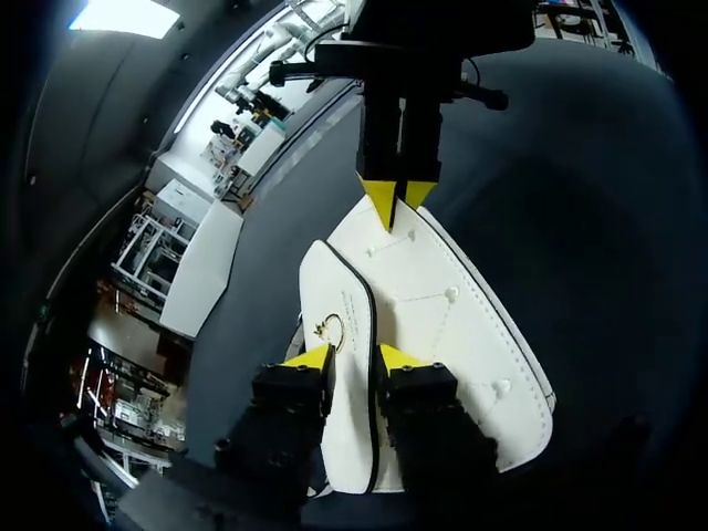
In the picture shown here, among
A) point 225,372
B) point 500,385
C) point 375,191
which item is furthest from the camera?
point 225,372

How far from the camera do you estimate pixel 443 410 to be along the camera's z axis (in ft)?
0.217

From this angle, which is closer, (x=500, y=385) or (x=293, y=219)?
(x=500, y=385)

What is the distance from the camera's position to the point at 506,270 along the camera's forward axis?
14.4 cm

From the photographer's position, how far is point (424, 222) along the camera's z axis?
0.135 meters

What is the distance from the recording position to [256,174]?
1375mm

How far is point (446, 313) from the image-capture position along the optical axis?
106 millimetres

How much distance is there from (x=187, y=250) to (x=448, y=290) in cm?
66.1

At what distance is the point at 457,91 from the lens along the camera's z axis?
0.349 feet

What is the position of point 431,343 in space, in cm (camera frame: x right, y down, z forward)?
(3.9, 3.9, 10.6)

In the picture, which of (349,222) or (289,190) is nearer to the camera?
(349,222)

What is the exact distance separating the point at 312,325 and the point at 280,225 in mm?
370

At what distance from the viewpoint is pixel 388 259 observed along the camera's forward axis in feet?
0.504

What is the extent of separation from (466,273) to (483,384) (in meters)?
0.053

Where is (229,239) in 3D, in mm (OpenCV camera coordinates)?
(-422, -83, 716)

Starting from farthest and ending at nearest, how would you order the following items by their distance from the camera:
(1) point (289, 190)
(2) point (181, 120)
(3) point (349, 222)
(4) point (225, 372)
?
(2) point (181, 120)
(1) point (289, 190)
(4) point (225, 372)
(3) point (349, 222)

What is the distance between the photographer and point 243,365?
32.9 cm

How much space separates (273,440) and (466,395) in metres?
0.076

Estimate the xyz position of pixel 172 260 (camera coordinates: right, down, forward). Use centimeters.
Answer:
(-293.7, -5.3, 295.8)

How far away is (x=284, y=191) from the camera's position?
61.2 cm

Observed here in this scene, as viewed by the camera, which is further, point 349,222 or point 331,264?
point 349,222

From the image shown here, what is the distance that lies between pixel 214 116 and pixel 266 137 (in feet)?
11.543

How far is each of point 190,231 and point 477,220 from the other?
4.536 meters
